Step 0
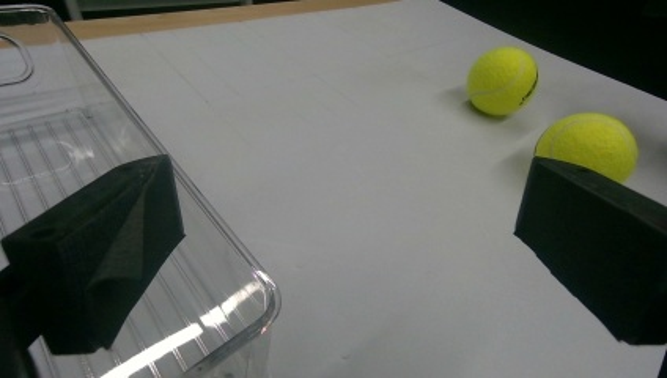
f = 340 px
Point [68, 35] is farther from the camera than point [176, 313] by 3 centimeters.
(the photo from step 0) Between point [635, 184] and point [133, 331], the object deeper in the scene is point [635, 184].
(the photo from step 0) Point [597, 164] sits 26 centimeters from the camera.
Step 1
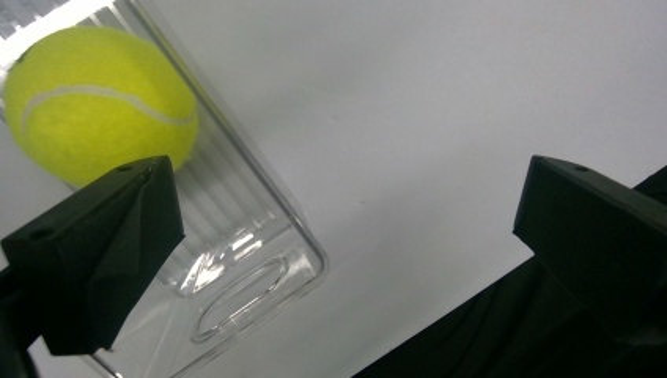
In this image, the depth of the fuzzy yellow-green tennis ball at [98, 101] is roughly 12 centimeters.
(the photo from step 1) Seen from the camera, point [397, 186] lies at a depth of 22 centimeters.
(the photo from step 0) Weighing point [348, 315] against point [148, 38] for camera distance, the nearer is point [348, 315].
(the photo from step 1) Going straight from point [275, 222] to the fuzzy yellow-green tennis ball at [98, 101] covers 12 centimeters.
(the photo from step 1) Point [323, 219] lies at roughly 22 centimeters from the camera.
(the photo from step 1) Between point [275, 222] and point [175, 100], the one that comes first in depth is point [175, 100].
